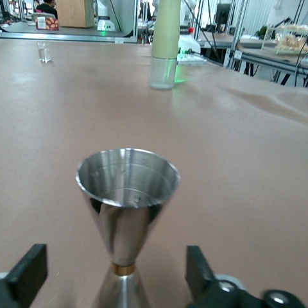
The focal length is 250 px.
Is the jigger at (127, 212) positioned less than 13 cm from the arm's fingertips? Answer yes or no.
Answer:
Yes.
